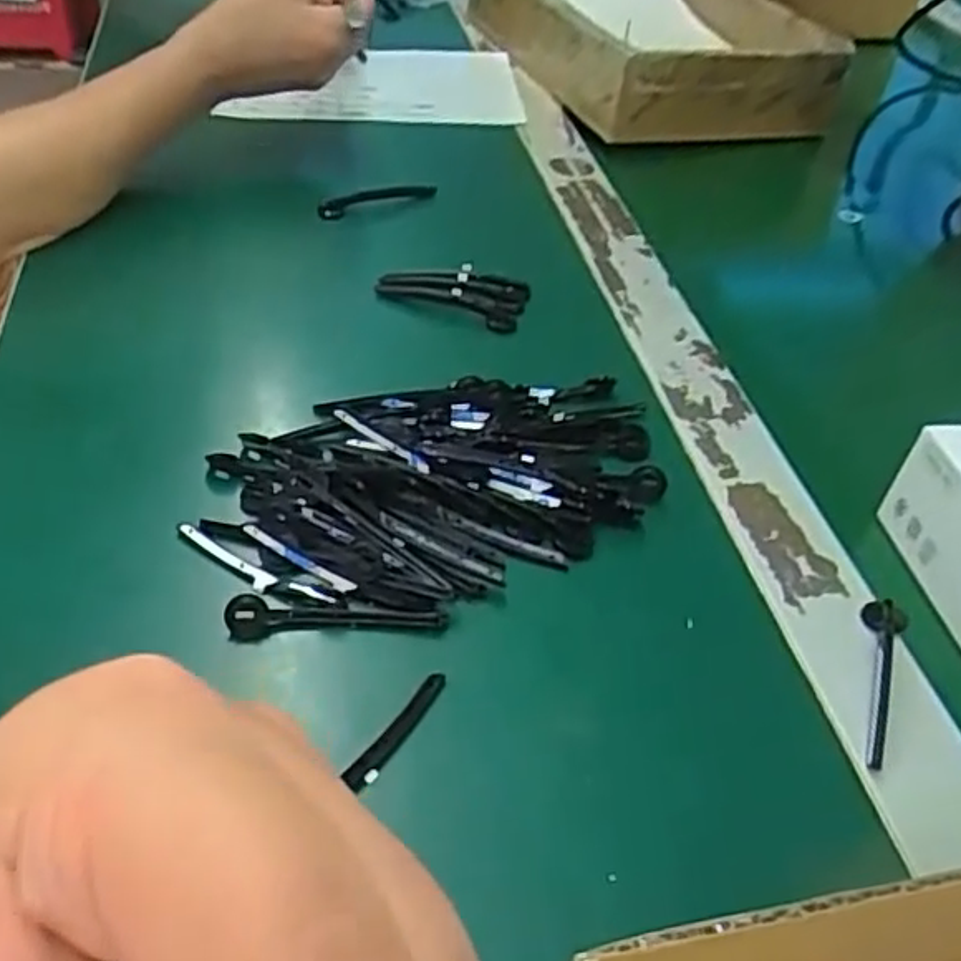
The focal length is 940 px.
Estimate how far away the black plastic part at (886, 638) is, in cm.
31.0
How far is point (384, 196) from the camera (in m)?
0.541
